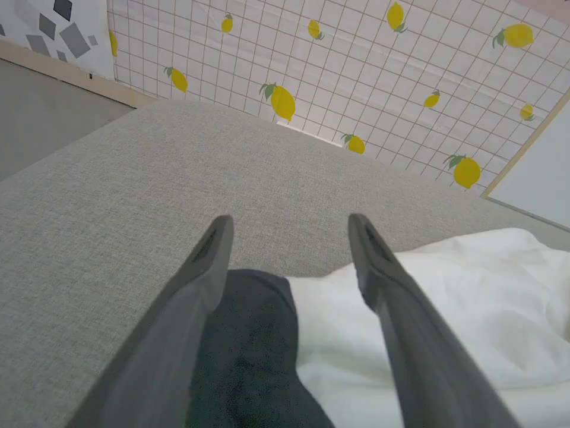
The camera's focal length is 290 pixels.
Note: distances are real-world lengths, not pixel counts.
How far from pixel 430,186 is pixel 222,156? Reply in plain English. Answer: Somewhere around 26.0 centimeters.
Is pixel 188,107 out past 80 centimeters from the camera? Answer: no
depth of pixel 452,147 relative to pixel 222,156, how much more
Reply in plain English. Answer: Pixel 452,147 is farther by 53.3 centimeters.
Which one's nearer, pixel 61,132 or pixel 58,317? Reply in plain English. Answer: The nearer one is pixel 58,317.
